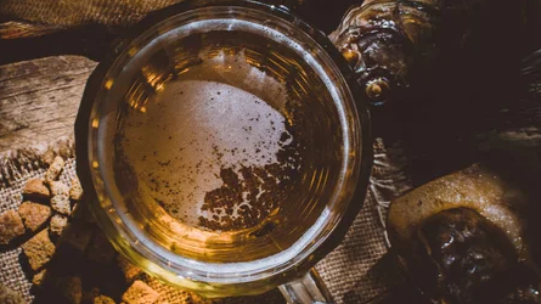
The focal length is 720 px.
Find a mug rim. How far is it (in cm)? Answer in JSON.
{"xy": [259, 276], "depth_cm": 23.3}
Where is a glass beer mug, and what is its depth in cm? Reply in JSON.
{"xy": [226, 153], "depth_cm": 23.9}
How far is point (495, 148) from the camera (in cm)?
32.6
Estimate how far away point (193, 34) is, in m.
0.245
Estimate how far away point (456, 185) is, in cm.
29.6
